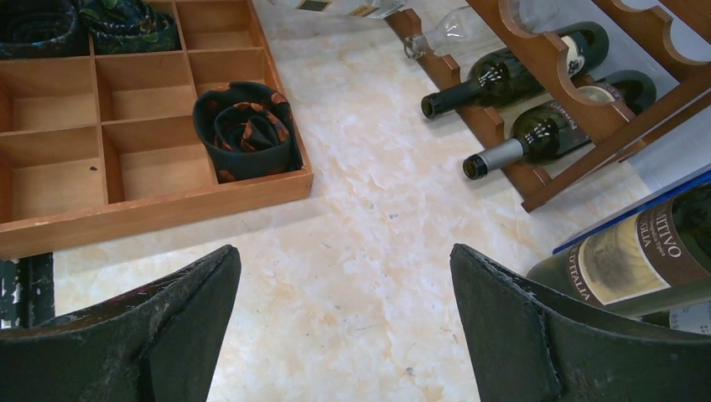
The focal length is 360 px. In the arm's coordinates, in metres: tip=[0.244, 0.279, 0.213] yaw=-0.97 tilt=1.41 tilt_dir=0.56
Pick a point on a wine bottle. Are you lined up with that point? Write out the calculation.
Wine bottle: at (549, 136)
Where the gripper would land if it went straight down: (295, 339)
Gap right in the picture ≈ 0.272 m
Gap up in the picture ≈ 0.225 m
Picture right, in the arm's axes = (cos(yaw), sin(yaw)) = (cos(-0.97), sin(-0.97)) = (0.565, -0.825)
Picture up, in the arm's axes = (-sin(yaw), cos(yaw)) = (0.825, 0.565)
Move = gap right · picture right + gap up · picture up = 0.272 · (0.565, -0.825) + 0.225 · (0.825, 0.565) = (0.339, -0.097) m
Target = tip + move = (0.244, 0.279) + (0.339, -0.097) = (0.583, 0.182) m
Length of the move = √(0.339² + (-0.097)²) = 0.353 m
Lined up (within 0.02 m)? 0.353 ≥ 0.02, so no
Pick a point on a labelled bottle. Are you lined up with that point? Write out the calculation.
Labelled bottle: at (635, 270)
Where the gripper would land if it went straight down: (295, 339)
Gap right in the picture ≈ 0.231 m
Gap up in the picture ≈ 0.033 m
Picture right, in the arm's axes = (cos(yaw), sin(yaw)) = (cos(-0.97), sin(-0.97)) = (0.565, -0.825)
Picture up, in the arm's axes = (-sin(yaw), cos(yaw)) = (0.825, 0.565)
Move = gap right · picture right + gap up · picture up = 0.231 · (0.565, -0.825) + 0.033 · (0.825, 0.565) = (0.158, -0.172) m
Target = tip + move = (0.244, 0.279) + (0.158, -0.172) = (0.402, 0.107) m
Length of the move = √(0.158² + (-0.172)²) = 0.234 m
Lined up (within 0.02 m)? 0.234 ≥ 0.02, so no
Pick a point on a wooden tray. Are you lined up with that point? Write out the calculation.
Wooden tray: at (107, 172)
Where the gripper would land if it went straight down: (295, 339)
Gap right in the picture ≈ -0.171 m
Gap up in the picture ≈ 0.118 m
Picture right, in the arm's axes = (cos(yaw), sin(yaw)) = (cos(-0.97), sin(-0.97)) = (0.565, -0.825)
Picture up, in the arm's axes = (-sin(yaw), cos(yaw)) = (0.825, 0.565)
Move = gap right · picture right + gap up · picture up = -0.171 · (0.565, -0.825) + 0.118 · (0.825, 0.565) = (0.001, 0.208) m
Target = tip + move = (0.244, 0.279) + (0.001, 0.208) = (0.245, 0.487) m
Length of the move = √(0.001² + 0.208²) = 0.208 m
Lined up (within 0.02 m)? 0.208 ≥ 0.02, so no
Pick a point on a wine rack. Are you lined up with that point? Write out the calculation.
Wine rack: at (620, 131)
Where the gripper would land if it went straight down: (295, 339)
Gap right in the picture ≈ 0.259 m
Gap up in the picture ≈ 0.159 m
Picture right, in the arm's axes = (cos(yaw), sin(yaw)) = (cos(-0.97), sin(-0.97)) = (0.565, -0.825)
Picture up, in the arm's axes = (-sin(yaw), cos(yaw)) = (0.825, 0.565)
Move = gap right · picture right + gap up · picture up = 0.259 · (0.565, -0.825) + 0.159 · (0.825, 0.565) = (0.278, -0.124) m
Target = tip + move = (0.244, 0.279) + (0.278, -0.124) = (0.522, 0.155) m
Length of the move = √(0.278² + (-0.124)²) = 0.304 m
Lined up (within 0.02 m)? 0.304 ≥ 0.02, so no
